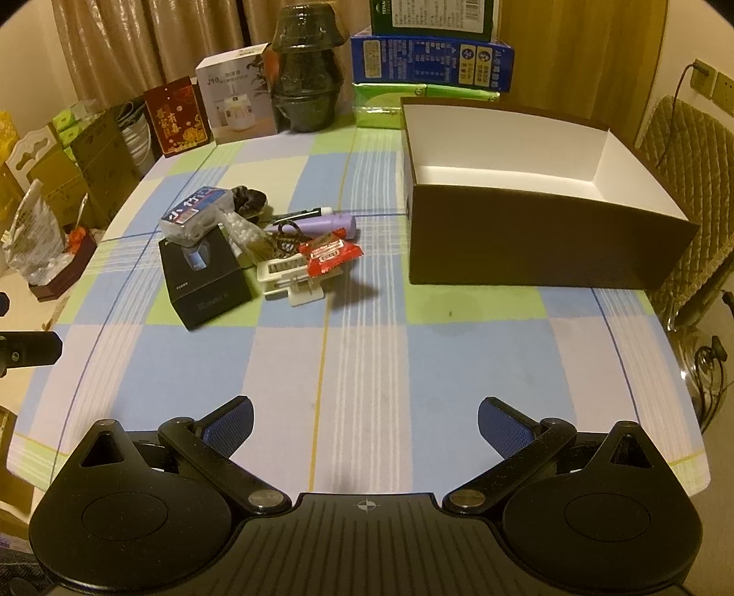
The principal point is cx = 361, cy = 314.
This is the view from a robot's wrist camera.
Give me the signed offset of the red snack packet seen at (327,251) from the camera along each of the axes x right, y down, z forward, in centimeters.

(-3.4, -6.0, 30.5)

